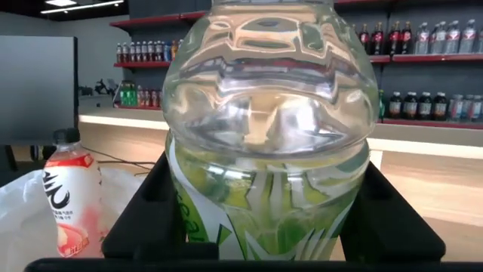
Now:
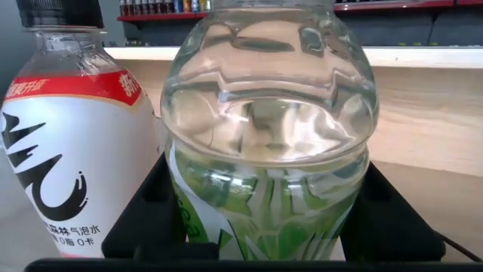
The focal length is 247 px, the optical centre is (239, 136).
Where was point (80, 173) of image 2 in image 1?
[64, 192]
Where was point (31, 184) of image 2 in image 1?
[47, 196]
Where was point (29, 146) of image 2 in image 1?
[48, 183]
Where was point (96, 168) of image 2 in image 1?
[70, 191]
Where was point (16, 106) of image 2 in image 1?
[45, 171]
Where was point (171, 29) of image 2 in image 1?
[161, 73]
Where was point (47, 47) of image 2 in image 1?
[57, 150]
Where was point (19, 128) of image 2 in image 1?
[46, 178]
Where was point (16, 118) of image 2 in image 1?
[45, 174]
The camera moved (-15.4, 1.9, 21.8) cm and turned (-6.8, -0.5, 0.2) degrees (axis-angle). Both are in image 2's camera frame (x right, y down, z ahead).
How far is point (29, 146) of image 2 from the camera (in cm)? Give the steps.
Match in image 1: (48, 183)
Lens distortion: small
Corrected for the turn = (48, 183) rotated by (6.8, 0.5, -0.2) degrees = (54, 154)
Disparity in x = 54 - 29 = 25 px
Pixels from centre = 54 - 239 = -185 px
Depth = (focal length * move right - pixels from centre * move ahead) / disparity = (247 * (-15.4) - (-185) * 21.8) / 25 = (-3803.8 - (-4033)) / 25 = 229.2 / 25 = 9.2 cm
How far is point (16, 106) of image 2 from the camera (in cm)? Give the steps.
Match in image 1: (45, 171)
Lens distortion: small
Corrected for the turn = (45, 171) rotated by (6.8, 0.5, -0.2) degrees = (50, 142)
Disparity in y = 142 - 106 = 36 px
Pixels from centre = 142 - 136 = 6 px
Depth = (focal length * move down - pixels from centre * move ahead) / disparity = (247 * 1.9 - 6 * 21.8) / 36 = (469.3 - 130.8) / 36 = 338.5 / 36 = 9.4 cm
